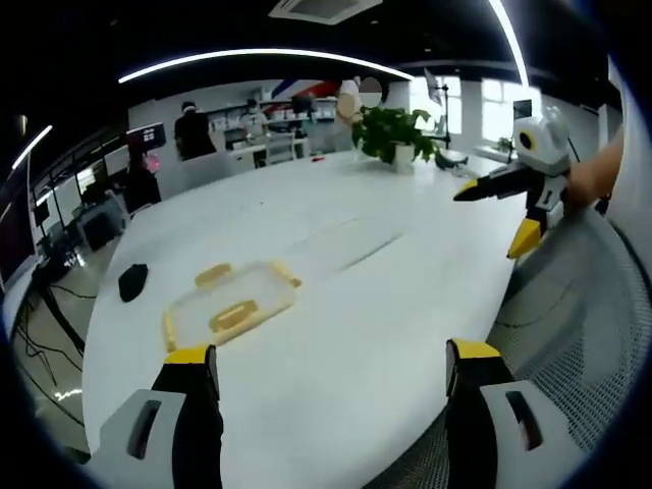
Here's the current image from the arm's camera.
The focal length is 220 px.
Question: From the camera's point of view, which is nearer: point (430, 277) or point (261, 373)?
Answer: point (261, 373)

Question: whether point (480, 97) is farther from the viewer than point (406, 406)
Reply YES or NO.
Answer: YES

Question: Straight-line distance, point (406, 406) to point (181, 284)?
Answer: ~35.5cm

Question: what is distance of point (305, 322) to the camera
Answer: ~23.4cm

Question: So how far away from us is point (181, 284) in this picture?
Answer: ~29.1cm

